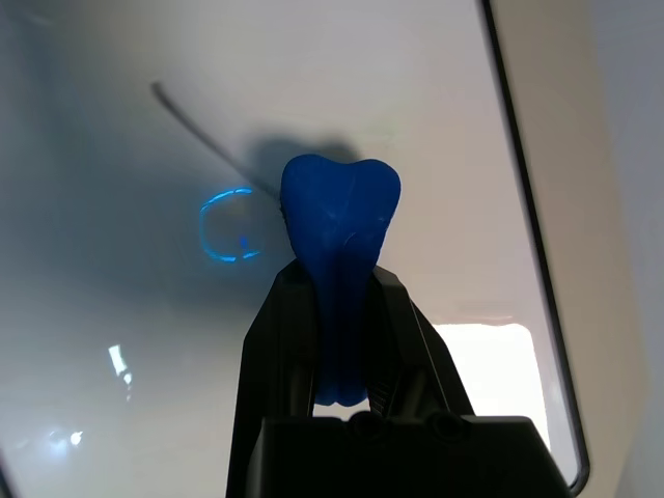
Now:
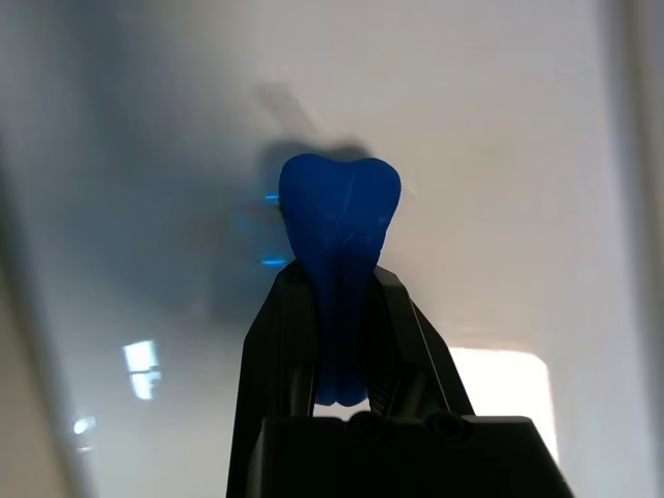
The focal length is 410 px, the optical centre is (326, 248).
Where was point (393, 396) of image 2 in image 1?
on the gripper
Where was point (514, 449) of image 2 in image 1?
on the gripper
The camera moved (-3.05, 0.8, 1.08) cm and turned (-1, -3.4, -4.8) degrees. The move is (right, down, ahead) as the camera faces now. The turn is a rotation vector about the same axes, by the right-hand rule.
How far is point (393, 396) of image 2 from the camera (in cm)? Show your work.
In image 1: it moves with the camera, so can't triangulate
Depth by eye ~ 9.2 cm
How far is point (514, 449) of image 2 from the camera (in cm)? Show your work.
In image 1: it moves with the camera, so can't triangulate
Depth by eye ~ 6.2 cm
